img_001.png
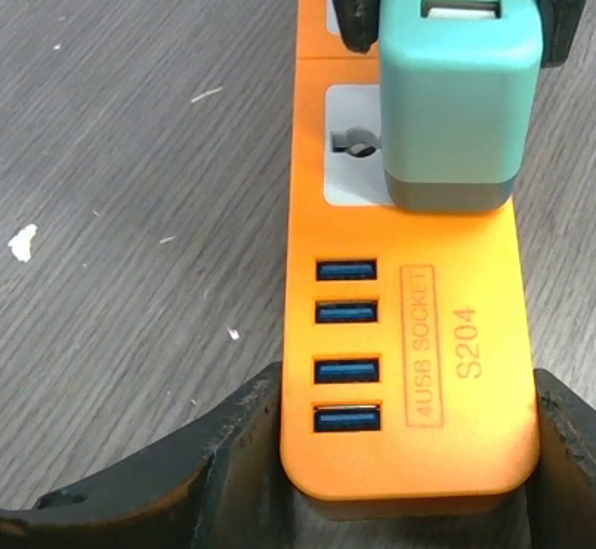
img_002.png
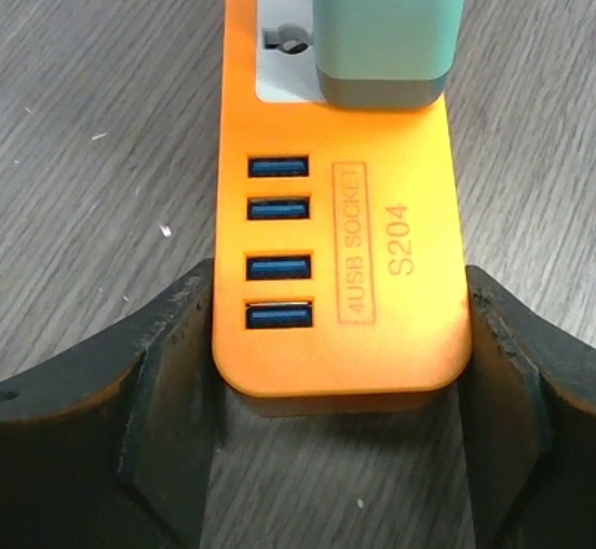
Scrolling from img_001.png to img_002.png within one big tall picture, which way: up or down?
down
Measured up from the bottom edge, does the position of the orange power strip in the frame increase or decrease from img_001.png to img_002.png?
increase
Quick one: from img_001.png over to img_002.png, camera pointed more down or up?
down
